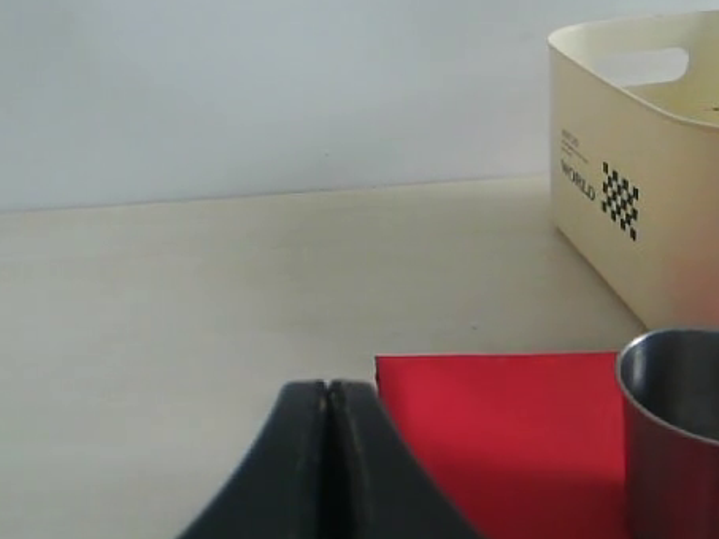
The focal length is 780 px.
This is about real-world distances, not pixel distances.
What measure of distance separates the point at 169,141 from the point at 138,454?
323mm

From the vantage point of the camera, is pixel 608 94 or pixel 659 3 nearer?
pixel 608 94

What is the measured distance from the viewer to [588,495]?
0.36 metres

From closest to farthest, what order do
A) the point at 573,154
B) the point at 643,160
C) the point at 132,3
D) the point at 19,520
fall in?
1. the point at 19,520
2. the point at 643,160
3. the point at 573,154
4. the point at 132,3

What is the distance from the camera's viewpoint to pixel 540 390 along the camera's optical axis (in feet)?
1.37

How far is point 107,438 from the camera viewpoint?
1.383 ft

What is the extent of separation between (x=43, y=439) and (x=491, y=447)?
0.24m

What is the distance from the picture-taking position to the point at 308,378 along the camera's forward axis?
0.46 m

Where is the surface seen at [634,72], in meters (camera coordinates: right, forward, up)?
(0.217, 0.625, 0.157)

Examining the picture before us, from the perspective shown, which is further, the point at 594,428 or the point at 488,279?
the point at 488,279

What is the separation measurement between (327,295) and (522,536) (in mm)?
233

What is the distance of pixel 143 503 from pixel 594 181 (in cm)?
32.7

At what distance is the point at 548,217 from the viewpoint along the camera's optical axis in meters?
0.61

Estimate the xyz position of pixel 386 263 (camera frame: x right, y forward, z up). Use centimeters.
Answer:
(1.9, 56.5, 0.4)

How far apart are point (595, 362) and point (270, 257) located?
0.25 metres

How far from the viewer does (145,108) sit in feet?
2.09

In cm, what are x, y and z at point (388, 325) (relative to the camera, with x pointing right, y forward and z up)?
(1.8, 49.8, -3.6)

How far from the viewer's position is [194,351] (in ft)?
1.59

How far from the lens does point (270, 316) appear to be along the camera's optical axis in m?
0.52

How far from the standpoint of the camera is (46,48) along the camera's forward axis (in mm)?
609

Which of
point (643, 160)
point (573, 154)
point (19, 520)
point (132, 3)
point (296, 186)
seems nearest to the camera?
point (19, 520)

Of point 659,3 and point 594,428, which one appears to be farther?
point 659,3

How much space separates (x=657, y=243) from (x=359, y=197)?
28.5 cm
